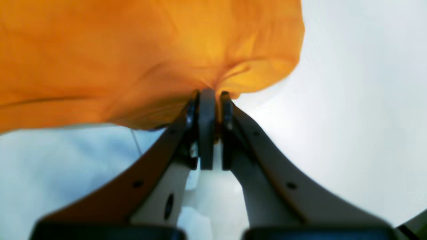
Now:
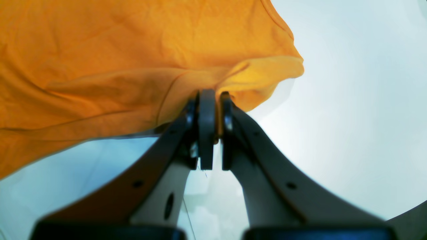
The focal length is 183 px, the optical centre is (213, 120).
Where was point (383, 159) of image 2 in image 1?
[424, 150]
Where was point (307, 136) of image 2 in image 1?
[325, 124]
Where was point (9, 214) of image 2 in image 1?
out of view
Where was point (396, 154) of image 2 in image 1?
out of view
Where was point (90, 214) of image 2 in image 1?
on the gripper
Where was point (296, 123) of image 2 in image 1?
[309, 106]
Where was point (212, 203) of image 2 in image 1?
[203, 213]
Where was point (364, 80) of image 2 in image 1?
[402, 45]
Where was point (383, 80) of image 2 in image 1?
out of view
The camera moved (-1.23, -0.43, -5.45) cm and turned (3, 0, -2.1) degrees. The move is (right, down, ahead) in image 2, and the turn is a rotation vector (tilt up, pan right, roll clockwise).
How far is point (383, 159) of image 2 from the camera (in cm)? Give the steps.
Same point in image 1: (424, 150)
Lens distortion: too large to triangulate
Depth ≈ 21.1 cm
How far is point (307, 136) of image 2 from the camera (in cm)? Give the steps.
Same point in image 1: (325, 124)
Lens distortion: small
Corrected for the turn = (325, 124) rotated by (-3, 0, 2.1) degrees = (325, 138)
Parallax in x = 325 − 307 = 18 px
Pixels from centre = 325 − 213 = 112 px
Depth = (focal length × move right − pixels from centre × move ahead) / parallax = (183 × (-1.23) − 112 × (-5.45)) / 18 = (-225.09 − (-610.4)) / 18 = 385.31 / 18 = 21.4 cm
